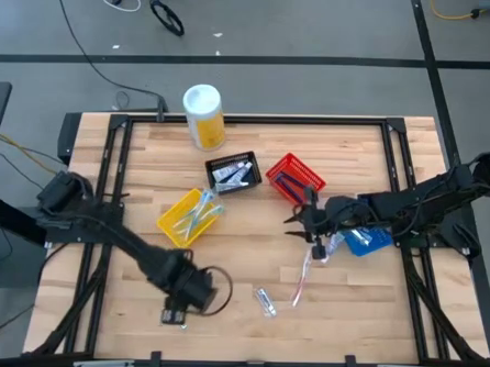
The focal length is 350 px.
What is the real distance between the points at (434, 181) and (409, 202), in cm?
6.8
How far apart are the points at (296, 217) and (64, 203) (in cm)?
53.9
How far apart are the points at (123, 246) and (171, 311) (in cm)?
24.2
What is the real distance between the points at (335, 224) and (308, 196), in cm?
9.9
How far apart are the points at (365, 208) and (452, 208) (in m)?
0.21
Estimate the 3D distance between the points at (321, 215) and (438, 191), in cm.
25.8
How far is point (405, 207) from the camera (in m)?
0.76
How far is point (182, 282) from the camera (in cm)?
72.2
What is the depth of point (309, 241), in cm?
88.3
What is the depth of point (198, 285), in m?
0.73
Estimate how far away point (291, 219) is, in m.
0.92
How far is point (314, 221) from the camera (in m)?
0.82
